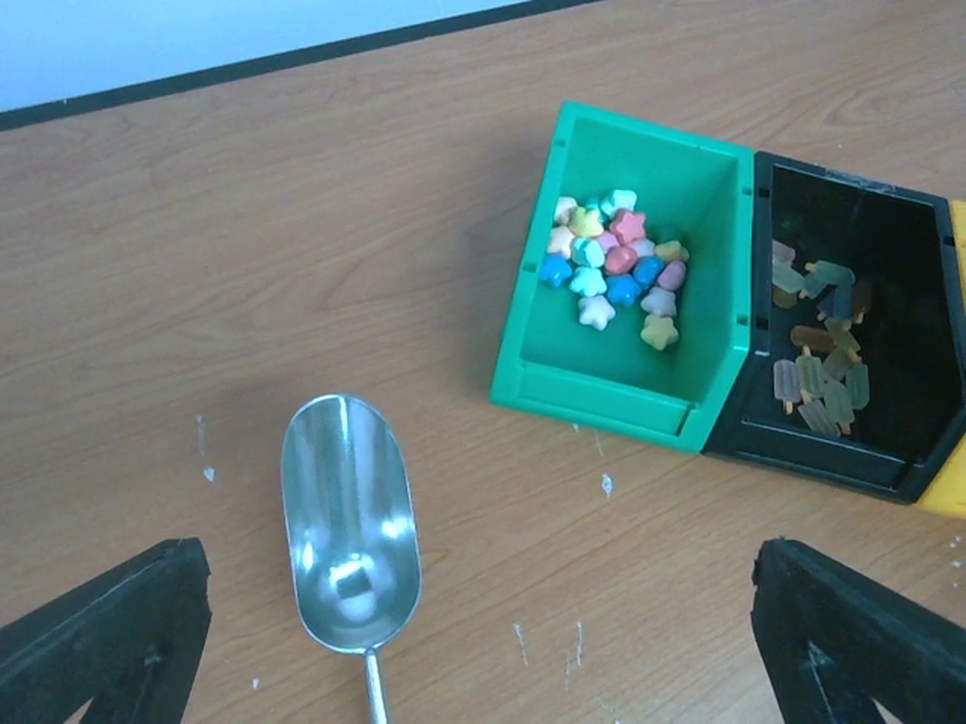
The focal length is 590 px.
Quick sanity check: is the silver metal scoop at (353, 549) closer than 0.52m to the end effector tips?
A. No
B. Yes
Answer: B
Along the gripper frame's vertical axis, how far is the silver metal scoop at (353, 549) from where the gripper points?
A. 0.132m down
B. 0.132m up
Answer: A
